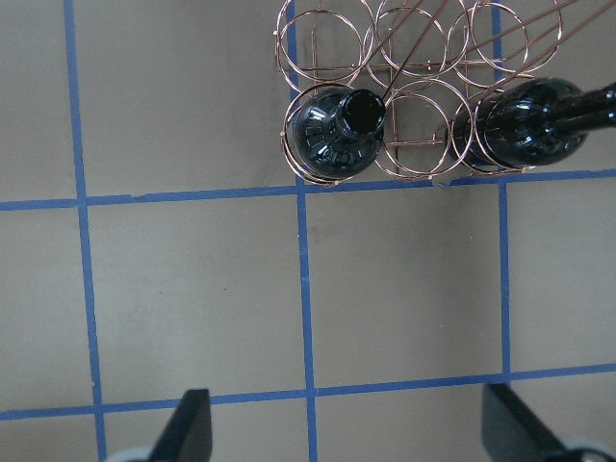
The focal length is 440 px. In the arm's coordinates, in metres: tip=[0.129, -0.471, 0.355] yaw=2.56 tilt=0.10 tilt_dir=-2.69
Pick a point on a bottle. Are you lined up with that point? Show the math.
Bottle: at (341, 120)
Going straight down, the gripper lands at: (306, 279)
Error right in the picture ≈ 0.013 m
Error up in the picture ≈ 0.122 m
Picture right, in the arm's axes = (cos(yaw), sin(yaw)) = (cos(2.56), sin(2.56)) = (-0.836, 0.549)
Picture up, in the arm's axes = (-sin(yaw), cos(yaw)) = (-0.549, -0.836)
Move = error right × picture right + error up × picture up = 0.013 × (-0.836, 0.549) + 0.122 × (-0.549, -0.836) = (-0.078, -0.095) m
Target = tip + move = (0.129, -0.471) + (-0.078, -0.095) = (0.051, -0.566) m
Length of the move = √((-0.078)² + (-0.095)²) = 0.123 m
Lined up (within 0.02 m)? 0.123 ≥ 0.02, so no
